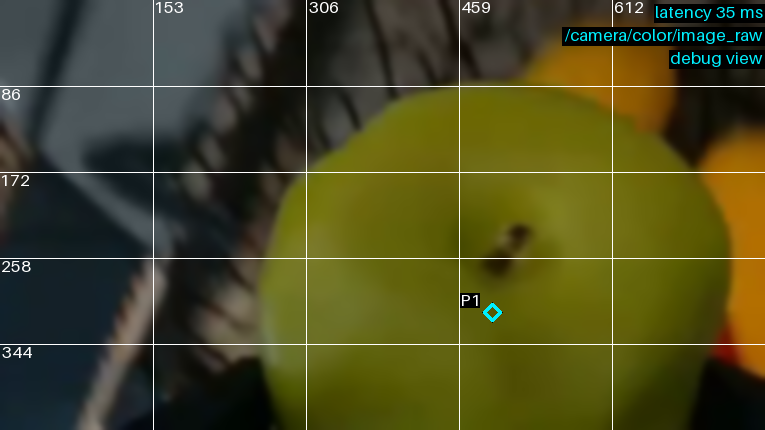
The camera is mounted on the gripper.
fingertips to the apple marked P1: 0.025m
